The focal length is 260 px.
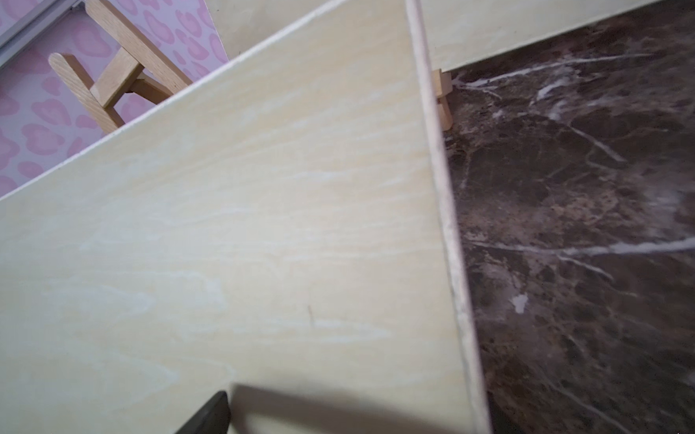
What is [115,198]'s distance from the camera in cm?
10.0

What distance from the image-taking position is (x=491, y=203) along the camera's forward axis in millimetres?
206

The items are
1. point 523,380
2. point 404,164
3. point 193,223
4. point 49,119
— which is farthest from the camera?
point 49,119

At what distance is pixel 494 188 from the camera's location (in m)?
0.211

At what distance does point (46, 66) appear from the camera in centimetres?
59.9

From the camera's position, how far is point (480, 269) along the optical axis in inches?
7.35

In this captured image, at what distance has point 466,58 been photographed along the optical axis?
221 mm

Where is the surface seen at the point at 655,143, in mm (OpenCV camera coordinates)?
(190, -42, 167)

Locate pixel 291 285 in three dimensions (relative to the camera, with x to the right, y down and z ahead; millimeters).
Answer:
(-16, 18, 75)

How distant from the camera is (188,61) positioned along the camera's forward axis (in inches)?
27.42

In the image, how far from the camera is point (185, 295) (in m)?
0.091

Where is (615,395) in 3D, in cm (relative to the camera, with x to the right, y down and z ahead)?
(12.6, 7.9, 12.4)

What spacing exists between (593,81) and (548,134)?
52 mm

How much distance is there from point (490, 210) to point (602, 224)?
0.205 feet

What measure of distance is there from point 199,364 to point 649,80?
12.17 inches

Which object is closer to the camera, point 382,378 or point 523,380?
point 382,378

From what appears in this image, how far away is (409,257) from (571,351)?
0.464ft

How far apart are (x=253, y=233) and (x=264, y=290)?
0.054 feet

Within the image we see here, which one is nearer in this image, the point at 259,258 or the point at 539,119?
the point at 259,258

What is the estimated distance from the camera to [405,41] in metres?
0.062

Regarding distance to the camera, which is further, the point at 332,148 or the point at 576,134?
the point at 576,134

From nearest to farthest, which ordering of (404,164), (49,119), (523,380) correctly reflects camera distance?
(404,164), (523,380), (49,119)

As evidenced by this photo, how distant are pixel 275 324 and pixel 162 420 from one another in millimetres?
75
